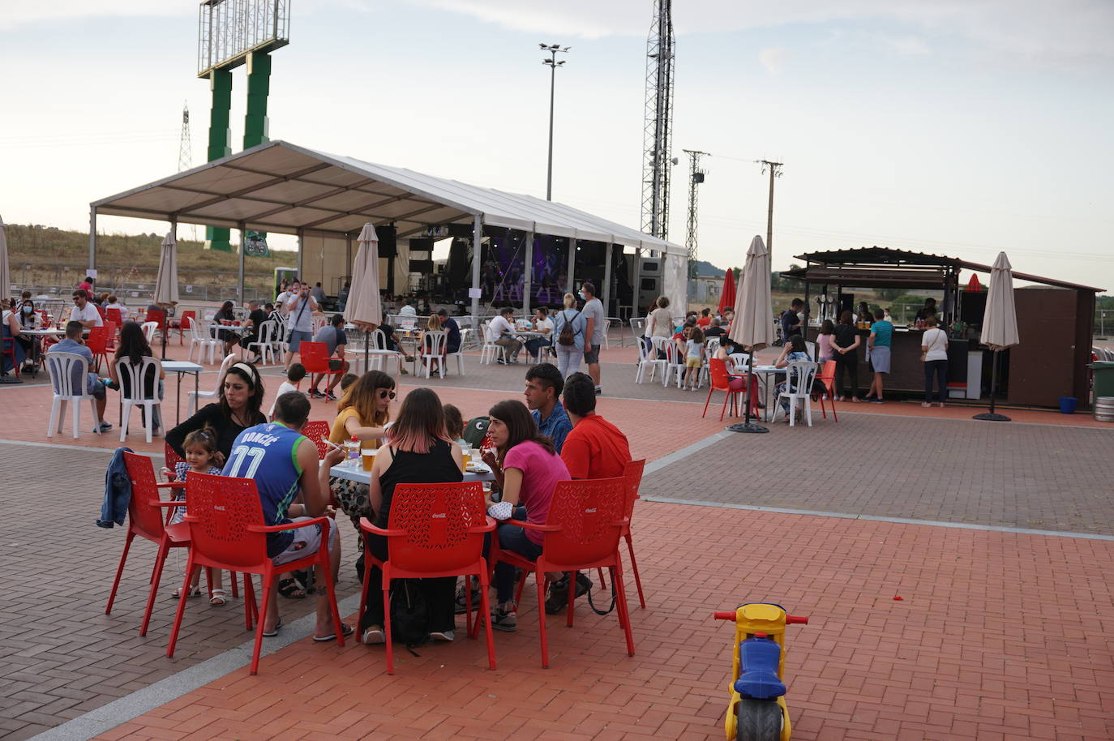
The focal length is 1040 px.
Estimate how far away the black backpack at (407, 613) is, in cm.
494.1
